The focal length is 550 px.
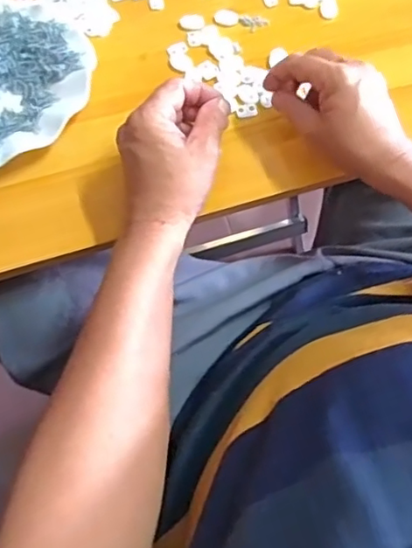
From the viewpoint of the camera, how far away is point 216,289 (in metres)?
0.500

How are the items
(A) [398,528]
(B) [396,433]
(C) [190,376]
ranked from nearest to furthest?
(A) [398,528]
(B) [396,433]
(C) [190,376]

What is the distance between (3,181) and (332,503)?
14.21 inches

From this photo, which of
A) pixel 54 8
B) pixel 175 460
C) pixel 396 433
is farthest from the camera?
pixel 54 8

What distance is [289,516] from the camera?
270 millimetres

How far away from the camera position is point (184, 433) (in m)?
0.421

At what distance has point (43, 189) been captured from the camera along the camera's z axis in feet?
1.595

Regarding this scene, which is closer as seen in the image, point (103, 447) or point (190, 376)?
point (103, 447)

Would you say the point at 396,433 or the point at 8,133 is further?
the point at 8,133

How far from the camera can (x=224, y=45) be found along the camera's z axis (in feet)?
1.672

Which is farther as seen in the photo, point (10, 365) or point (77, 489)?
point (10, 365)

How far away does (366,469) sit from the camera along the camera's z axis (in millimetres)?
277

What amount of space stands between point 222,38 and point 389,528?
434mm

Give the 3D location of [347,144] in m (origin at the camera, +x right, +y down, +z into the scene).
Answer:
(0.110, -0.100, 0.409)

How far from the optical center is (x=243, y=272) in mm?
508

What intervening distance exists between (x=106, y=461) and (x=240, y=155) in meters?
0.262

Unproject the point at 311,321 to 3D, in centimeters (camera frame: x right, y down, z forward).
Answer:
(8.5, 3.6, 44.0)

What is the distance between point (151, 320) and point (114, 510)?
11.0 centimetres

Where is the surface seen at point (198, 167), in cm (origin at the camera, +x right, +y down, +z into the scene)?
(-0.5, -7.9, 40.0)

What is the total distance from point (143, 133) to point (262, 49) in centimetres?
19.0

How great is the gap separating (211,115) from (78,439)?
0.787 feet

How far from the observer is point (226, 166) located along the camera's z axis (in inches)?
19.08

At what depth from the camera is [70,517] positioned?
32.5cm
